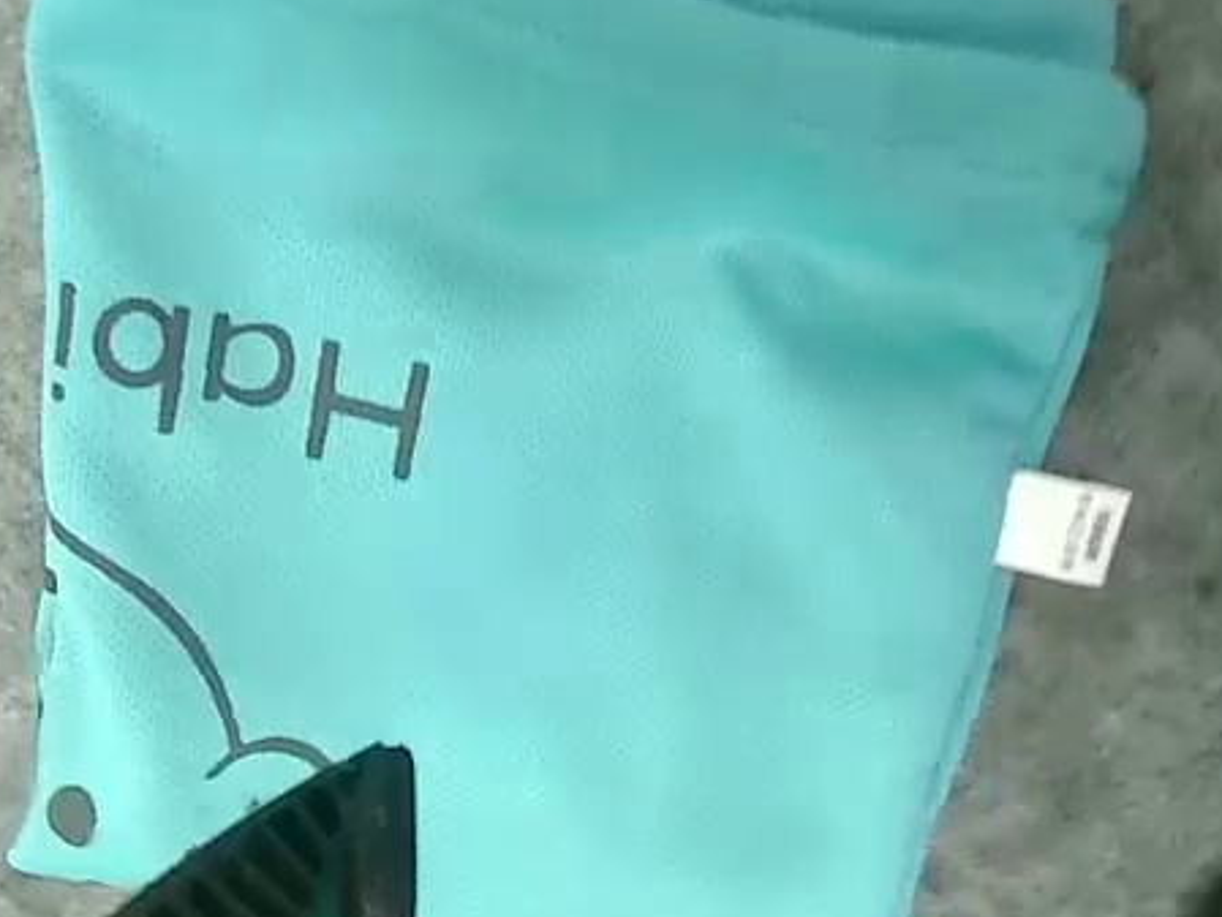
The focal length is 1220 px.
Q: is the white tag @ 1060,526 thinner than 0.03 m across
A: yes
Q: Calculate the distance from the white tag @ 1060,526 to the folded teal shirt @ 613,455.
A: about 0.071 m
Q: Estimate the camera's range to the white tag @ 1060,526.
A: about 0.195 m
